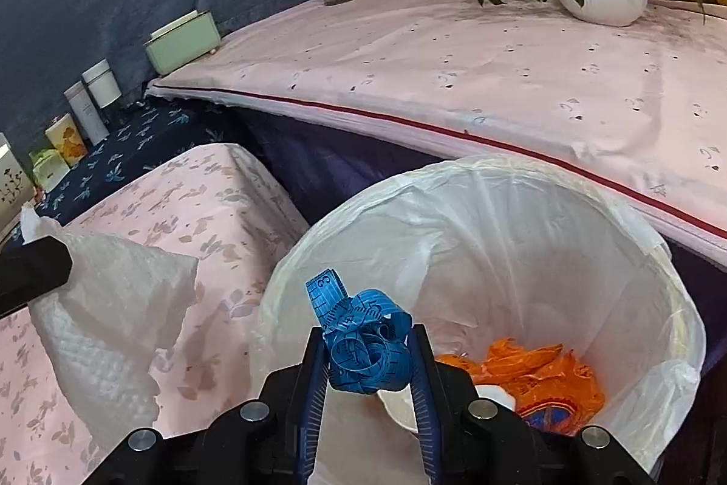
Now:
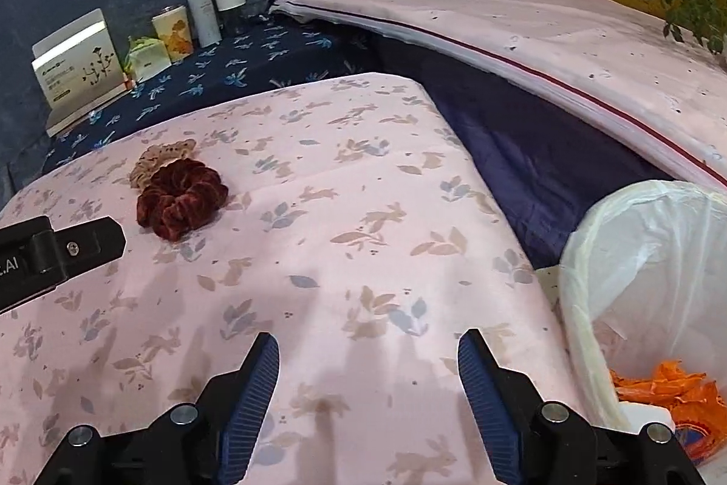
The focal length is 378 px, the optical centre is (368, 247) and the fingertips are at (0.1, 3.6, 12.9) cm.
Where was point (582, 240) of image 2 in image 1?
[283, 268]
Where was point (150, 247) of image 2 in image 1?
[41, 346]
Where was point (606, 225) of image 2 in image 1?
[328, 242]
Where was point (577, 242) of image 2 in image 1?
[277, 272]
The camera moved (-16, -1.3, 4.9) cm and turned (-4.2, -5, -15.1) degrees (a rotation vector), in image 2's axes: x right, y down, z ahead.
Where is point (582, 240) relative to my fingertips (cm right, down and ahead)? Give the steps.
Same point in image 1: (283, 268)
Lens distortion: too large to triangulate
Depth by eye ≈ 19.5 cm
Right of the camera ≈ 12.5 cm
Down from the camera ≈ -0.4 cm
From the fingertips = (right, down, depth) − fingertips = (12.5, -0.4, 19.5) − (0.1, 3.6, 12.9) = (12.4, -4.0, 6.6) cm
Between the fingers? no
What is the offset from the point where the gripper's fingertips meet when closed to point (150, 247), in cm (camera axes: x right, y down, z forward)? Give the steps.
Same point in image 1: (41, 346)
Lens distortion: too large to triangulate
Depth by eye ≈ 26.1 cm
Right of the camera ≈ -17.2 cm
Down from the camera ≈ 0.0 cm
From the fingertips = (right, down, depth) − fingertips = (-17.2, 0.0, 26.1) − (0.1, 3.6, 12.9) = (-17.3, -3.6, 13.2) cm
Between the fingers? no
